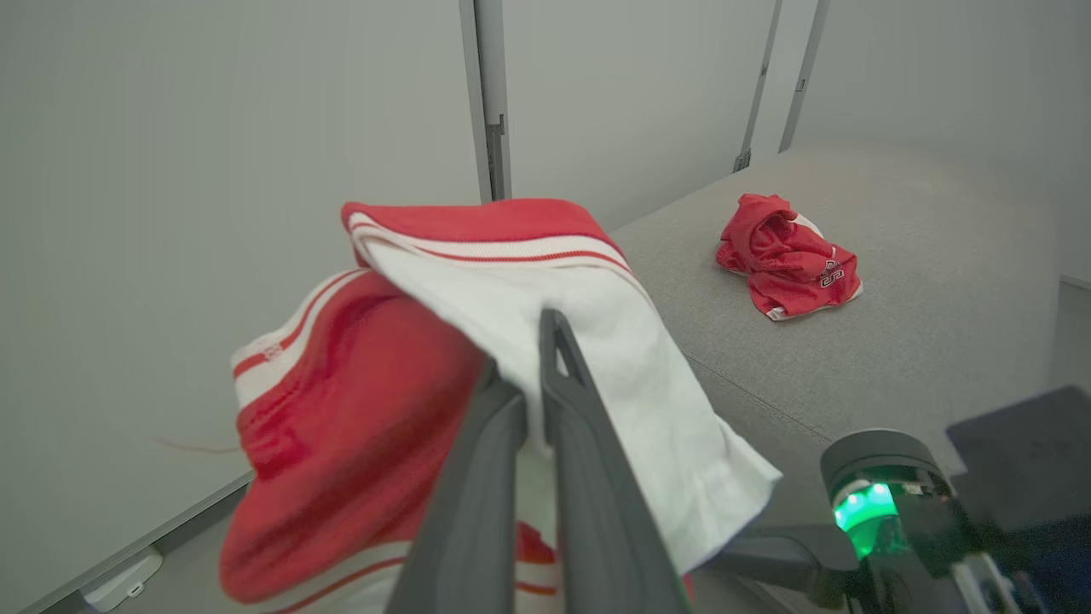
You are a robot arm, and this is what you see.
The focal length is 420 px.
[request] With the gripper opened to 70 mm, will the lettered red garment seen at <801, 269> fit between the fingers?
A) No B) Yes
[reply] A
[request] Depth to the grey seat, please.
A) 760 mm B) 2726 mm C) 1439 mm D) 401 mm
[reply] D
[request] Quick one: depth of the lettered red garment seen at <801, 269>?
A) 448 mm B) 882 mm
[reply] A
